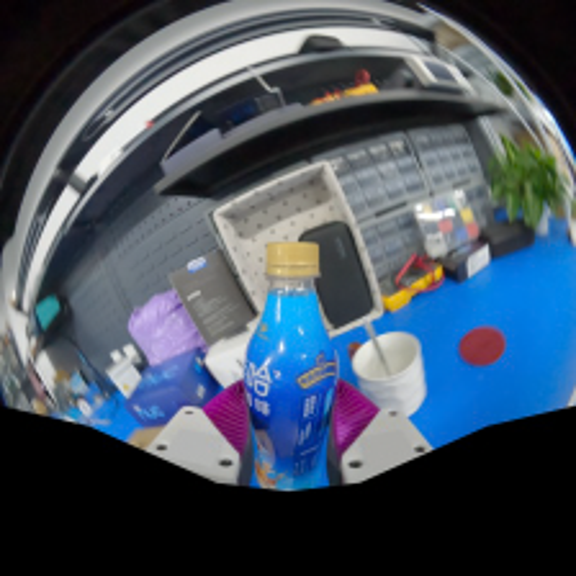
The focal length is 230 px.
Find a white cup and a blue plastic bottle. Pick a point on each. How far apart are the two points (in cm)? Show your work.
White cup: pixel (389, 363), depth ~ 27.0 cm
Blue plastic bottle: pixel (291, 379), depth ~ 9.2 cm
Gap in the image plane ~ 14.9 cm
Depth gap = 27.0 - 9.2 = 17.8 cm
Straight-line distance = sqrt(gap in the image plane**2 + depth gap**2) = sqrt(14.9**2 + 17.8**2) = 23.2 cm
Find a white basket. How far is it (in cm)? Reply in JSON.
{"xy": [279, 217], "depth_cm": 48.8}
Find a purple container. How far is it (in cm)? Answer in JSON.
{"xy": [165, 327], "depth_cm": 50.0}
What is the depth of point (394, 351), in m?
0.262
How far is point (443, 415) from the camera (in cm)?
19.5
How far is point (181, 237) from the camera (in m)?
0.686
